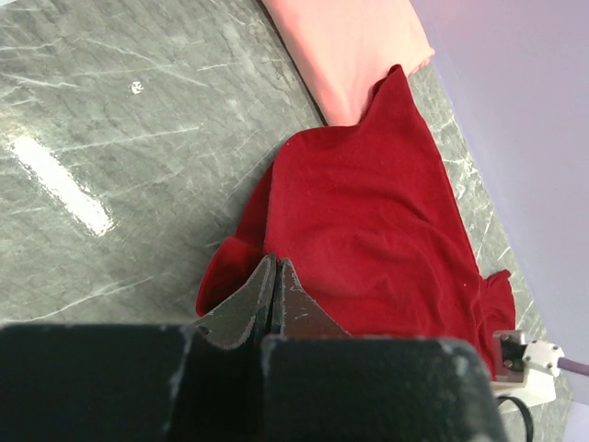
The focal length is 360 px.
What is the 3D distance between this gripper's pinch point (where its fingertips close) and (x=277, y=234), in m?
0.175

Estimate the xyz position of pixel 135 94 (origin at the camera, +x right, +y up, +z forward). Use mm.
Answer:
(-123, 101, 279)

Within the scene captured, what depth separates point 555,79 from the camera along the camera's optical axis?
1.536ft

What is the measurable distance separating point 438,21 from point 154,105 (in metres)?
0.431

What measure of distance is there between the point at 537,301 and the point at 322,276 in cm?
60.5

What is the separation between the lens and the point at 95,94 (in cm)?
26.2

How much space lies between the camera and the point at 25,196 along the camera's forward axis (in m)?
0.233

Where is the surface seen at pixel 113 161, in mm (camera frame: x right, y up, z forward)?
(-134, 46, 267)

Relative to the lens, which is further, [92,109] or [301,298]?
[92,109]

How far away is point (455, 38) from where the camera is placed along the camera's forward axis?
50.6cm

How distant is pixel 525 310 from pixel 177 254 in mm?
708

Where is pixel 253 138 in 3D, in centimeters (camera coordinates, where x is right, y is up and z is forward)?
(-3.8, 8.0, 34.2)

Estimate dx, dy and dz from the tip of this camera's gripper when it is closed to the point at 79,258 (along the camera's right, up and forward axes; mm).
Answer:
(-144, -7, 101)

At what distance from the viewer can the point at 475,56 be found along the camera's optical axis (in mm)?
507

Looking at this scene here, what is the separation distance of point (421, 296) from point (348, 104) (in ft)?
0.864

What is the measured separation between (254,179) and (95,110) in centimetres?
14.0

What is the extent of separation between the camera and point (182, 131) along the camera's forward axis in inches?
11.84

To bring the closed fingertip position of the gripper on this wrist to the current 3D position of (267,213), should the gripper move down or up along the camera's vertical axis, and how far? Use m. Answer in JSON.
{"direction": "up", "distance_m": 0.027}

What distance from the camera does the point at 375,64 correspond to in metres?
0.412

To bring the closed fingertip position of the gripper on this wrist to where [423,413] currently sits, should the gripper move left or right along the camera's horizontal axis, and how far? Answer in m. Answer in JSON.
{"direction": "right", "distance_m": 0.016}

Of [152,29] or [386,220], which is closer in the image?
[152,29]

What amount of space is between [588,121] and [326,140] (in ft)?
1.245

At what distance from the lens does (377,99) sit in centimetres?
40.5

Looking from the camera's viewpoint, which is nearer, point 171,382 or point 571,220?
point 171,382

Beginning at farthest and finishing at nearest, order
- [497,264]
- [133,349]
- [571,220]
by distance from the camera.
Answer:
1. [497,264]
2. [571,220]
3. [133,349]

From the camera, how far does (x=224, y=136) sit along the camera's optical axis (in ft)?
1.062

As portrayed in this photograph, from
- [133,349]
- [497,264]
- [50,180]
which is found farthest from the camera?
[497,264]
